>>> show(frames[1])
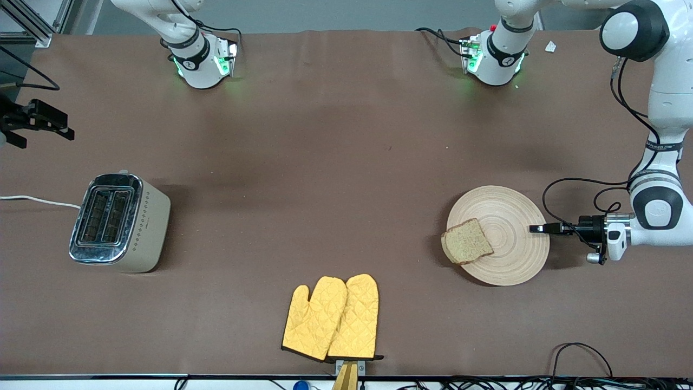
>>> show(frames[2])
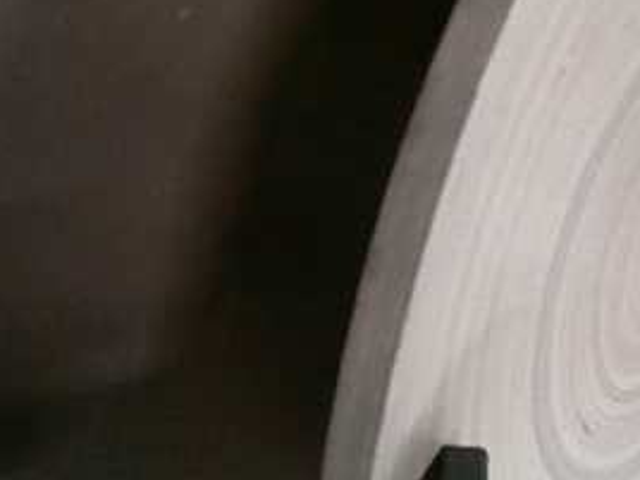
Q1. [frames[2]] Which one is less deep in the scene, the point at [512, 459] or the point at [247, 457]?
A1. the point at [247, 457]

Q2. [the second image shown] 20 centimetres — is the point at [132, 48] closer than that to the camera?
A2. yes

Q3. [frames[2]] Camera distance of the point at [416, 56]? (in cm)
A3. 16.3 centimetres

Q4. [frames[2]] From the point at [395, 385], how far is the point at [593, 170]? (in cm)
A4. 9.3 centimetres

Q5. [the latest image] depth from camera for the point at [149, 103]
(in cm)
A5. 13.0 centimetres

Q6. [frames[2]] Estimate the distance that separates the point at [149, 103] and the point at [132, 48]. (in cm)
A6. 0.8 centimetres

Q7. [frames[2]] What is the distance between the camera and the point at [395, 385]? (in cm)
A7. 11.4 centimetres

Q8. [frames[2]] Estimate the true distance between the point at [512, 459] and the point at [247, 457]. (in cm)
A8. 6.4 centimetres

